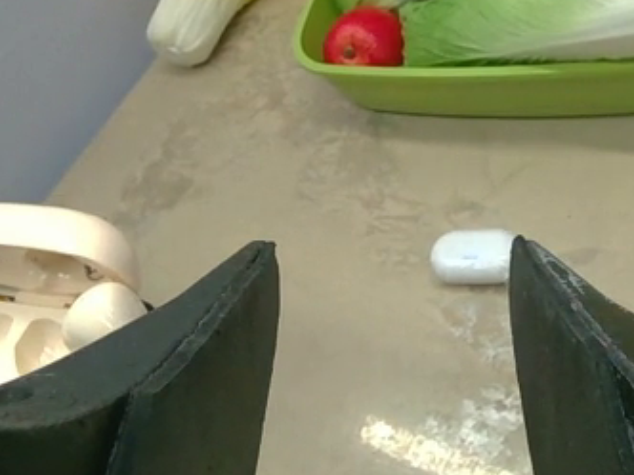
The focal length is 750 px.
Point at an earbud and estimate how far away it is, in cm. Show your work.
Location: (107, 306)
Endpoints: (62, 331), (134, 292)
Size in pixels = √((134 - 62)² + (331 - 292)²) = 82 px
Actual size ≈ 1.5 cm
Distance = focal length · actual size / size in pixels = 750 · 1.5 / 82 = 13.7 cm
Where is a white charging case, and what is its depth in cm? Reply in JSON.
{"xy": [31, 258], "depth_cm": 15.5}
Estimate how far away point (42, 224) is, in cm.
15.1
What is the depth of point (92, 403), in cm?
6.9
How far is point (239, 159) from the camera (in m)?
0.713
